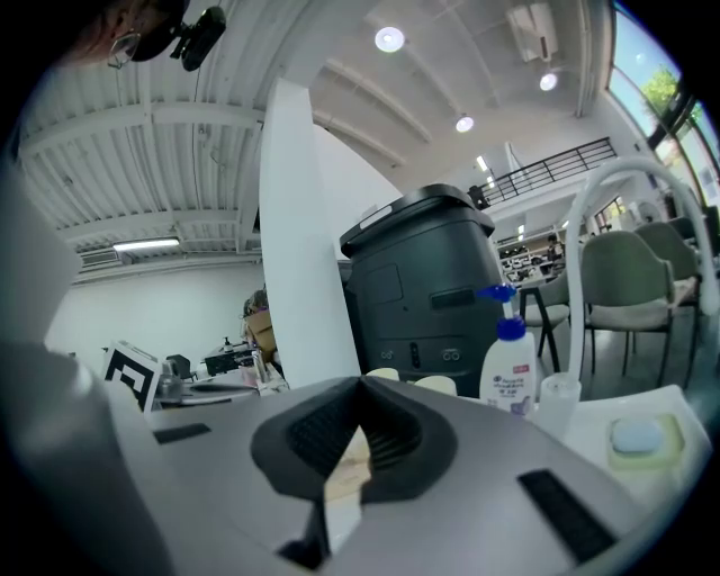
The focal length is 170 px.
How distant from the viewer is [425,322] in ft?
1.589

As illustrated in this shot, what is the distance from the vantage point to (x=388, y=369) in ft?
1.300

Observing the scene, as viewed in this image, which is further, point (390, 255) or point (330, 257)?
point (330, 257)

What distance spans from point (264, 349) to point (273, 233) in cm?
138.1

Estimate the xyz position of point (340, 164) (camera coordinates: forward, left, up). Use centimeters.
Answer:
(209.3, 31.2, 181.6)

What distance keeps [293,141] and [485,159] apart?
6090 millimetres

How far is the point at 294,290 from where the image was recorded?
532 mm

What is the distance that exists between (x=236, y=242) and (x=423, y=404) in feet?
11.767

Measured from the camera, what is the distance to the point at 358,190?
217.1 centimetres

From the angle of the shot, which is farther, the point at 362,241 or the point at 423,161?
the point at 423,161

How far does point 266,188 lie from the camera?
0.576m

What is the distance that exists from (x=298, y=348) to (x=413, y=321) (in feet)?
1.216

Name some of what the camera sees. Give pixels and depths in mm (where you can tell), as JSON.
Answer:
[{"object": "white pump bottle", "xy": [507, 366], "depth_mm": 162}, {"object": "clear tumbler", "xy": [558, 399]}]

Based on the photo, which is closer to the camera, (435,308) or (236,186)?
(435,308)

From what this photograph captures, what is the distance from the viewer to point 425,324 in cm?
48.5

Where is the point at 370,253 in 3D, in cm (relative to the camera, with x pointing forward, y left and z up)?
(61.1, -3.2, 13.7)

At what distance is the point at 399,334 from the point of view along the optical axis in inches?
21.56

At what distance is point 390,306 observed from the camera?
566 mm
